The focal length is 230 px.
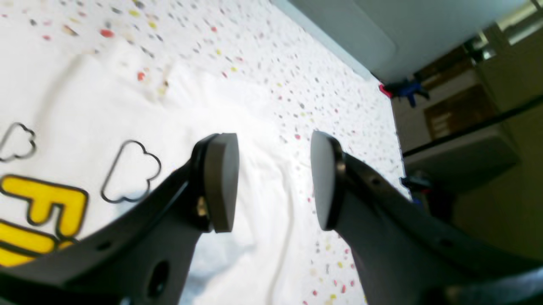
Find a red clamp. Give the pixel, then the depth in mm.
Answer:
(385, 90), 724 mm

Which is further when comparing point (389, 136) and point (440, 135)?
point (440, 135)

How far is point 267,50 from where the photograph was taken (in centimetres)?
47.5

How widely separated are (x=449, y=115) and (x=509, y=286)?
1.845 m

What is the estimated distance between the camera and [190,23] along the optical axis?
383 mm

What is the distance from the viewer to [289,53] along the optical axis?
1.701ft

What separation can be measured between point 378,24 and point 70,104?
0.688 m

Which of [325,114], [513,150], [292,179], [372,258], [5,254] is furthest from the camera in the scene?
[513,150]

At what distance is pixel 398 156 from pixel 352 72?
0.862 ft

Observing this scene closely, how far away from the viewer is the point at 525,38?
52.76 inches

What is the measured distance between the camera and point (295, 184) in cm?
38.0

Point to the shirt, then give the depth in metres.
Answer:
[237,110], 0.372 metres

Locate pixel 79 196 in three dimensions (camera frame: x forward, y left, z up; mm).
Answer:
(217, 181, -41)

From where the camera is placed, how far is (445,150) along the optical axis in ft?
4.734

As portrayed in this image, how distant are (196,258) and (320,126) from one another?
33.6cm

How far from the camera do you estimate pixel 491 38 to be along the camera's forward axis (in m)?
1.469

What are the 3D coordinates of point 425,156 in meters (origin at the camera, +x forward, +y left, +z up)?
(1.519, -1.006, -0.018)

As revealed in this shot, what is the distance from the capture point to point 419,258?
53mm

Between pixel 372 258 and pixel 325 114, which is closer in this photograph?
pixel 372 258
